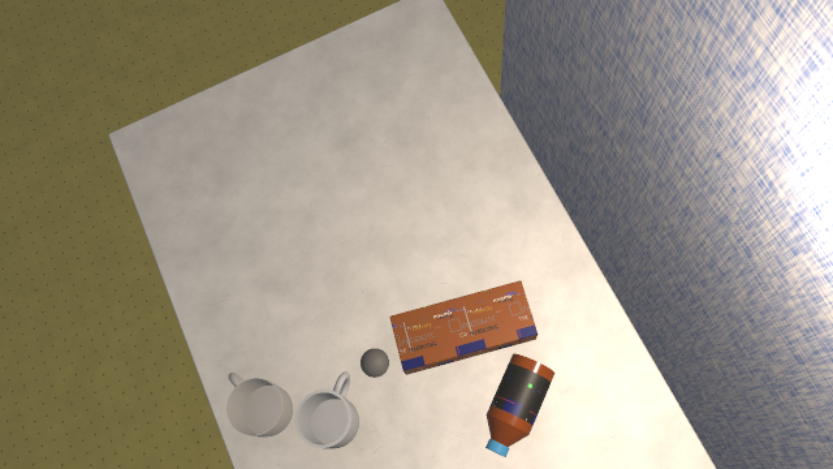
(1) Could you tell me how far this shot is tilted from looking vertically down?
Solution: 18 degrees.
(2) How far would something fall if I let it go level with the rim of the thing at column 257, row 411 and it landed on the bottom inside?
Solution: 68 millimetres.
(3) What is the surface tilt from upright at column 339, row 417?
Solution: 90 degrees.
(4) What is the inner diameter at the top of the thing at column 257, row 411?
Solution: 76 millimetres.
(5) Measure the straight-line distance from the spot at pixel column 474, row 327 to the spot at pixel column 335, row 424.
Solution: 243 millimetres.
